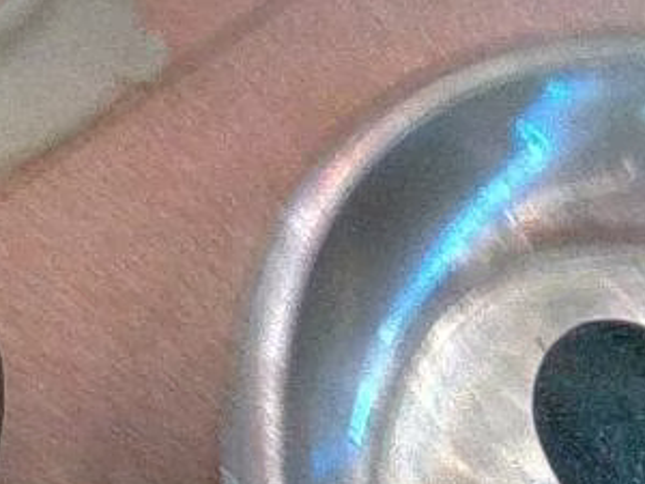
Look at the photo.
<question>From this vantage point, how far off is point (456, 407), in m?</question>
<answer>0.131 m</answer>
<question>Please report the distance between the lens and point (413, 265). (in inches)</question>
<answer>5.6 in</answer>
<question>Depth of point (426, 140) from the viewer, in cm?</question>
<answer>14.9 cm</answer>
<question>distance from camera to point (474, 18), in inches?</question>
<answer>7.9 in</answer>
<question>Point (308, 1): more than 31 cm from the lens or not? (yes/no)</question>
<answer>No</answer>
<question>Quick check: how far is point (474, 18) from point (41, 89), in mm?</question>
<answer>98 mm</answer>
